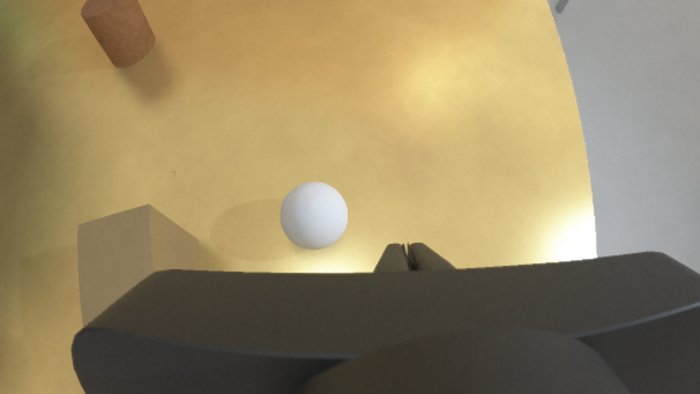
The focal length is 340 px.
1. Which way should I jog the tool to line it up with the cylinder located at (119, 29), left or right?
Left.
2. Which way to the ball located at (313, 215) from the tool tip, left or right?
Left.
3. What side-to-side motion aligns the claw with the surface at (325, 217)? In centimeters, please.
3.8 cm left.
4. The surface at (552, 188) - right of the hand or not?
Yes.
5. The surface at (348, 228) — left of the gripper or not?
Yes.
